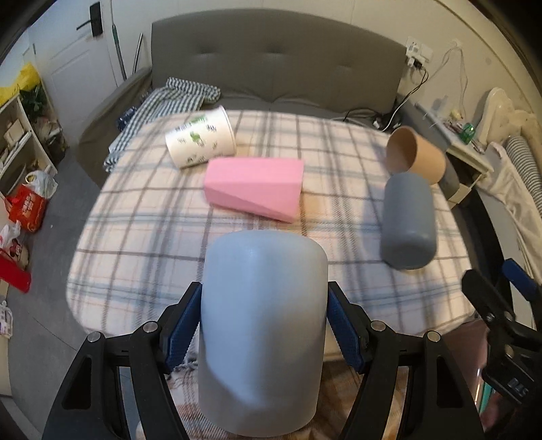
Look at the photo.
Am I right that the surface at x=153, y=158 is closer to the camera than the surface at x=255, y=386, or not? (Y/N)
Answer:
N
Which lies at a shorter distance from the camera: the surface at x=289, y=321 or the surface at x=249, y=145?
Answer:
the surface at x=289, y=321
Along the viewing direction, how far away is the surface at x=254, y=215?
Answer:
23.2 centimeters
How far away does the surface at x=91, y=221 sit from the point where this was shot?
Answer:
21.0 centimeters
